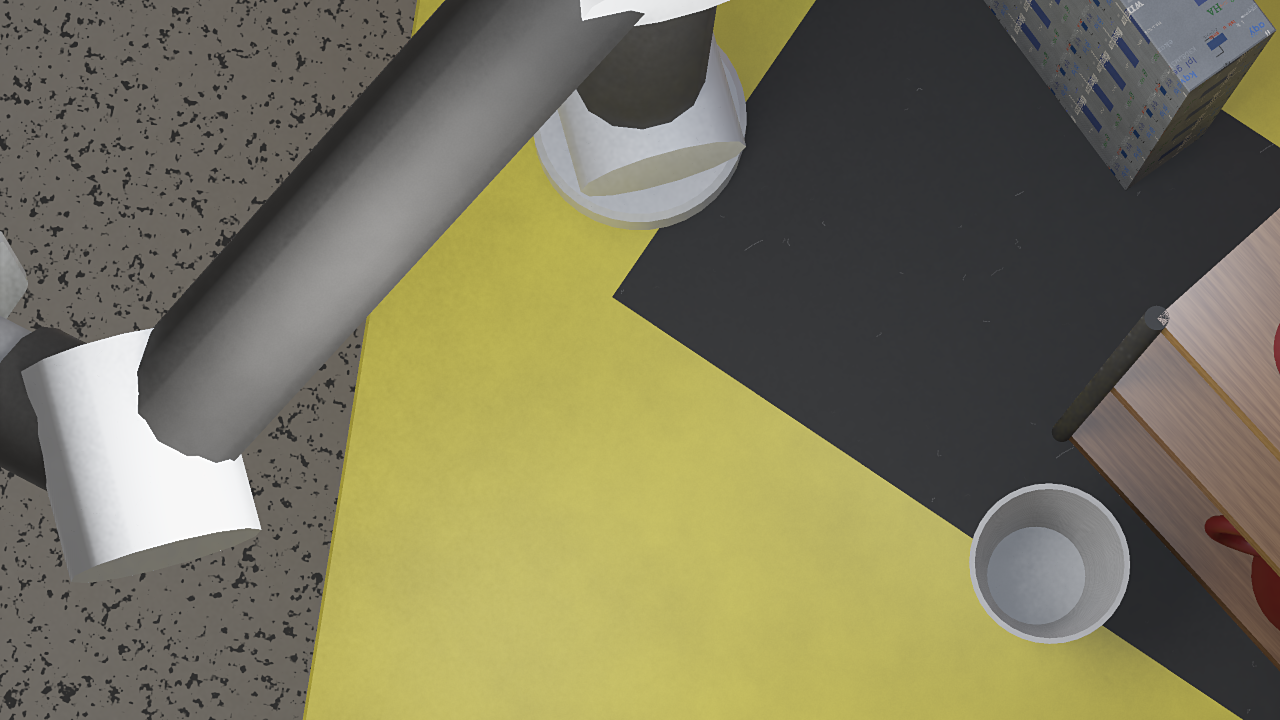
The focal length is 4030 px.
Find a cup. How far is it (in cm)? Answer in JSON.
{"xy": [1049, 563], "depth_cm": 227.4}
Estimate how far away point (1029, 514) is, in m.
2.25
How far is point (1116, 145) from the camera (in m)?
2.25
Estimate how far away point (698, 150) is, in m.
2.16
